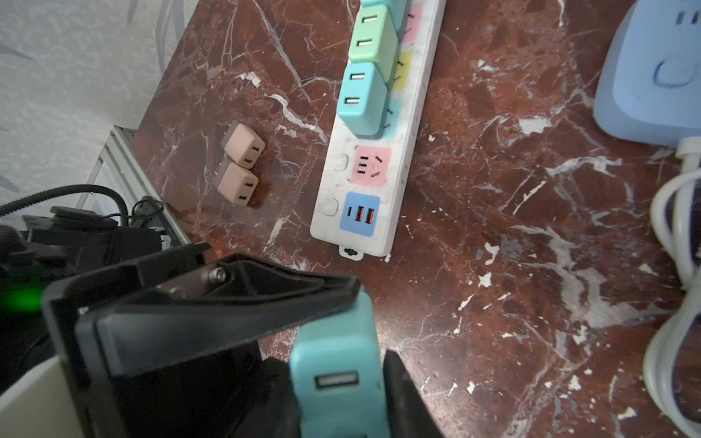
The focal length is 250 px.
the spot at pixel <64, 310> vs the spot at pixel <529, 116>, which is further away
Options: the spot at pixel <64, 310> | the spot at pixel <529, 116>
the spot at pixel <529, 116>
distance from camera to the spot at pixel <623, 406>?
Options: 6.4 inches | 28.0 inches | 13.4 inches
6.4 inches
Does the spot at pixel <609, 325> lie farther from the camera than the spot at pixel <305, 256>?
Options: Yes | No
No
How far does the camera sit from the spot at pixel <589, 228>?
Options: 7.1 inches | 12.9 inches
7.1 inches
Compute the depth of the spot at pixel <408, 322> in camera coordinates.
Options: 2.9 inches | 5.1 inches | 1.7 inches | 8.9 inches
8.9 inches
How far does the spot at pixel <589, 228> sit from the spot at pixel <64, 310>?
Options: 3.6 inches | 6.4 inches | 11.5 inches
11.5 inches
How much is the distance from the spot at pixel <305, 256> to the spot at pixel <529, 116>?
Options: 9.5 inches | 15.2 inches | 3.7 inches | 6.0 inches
9.5 inches
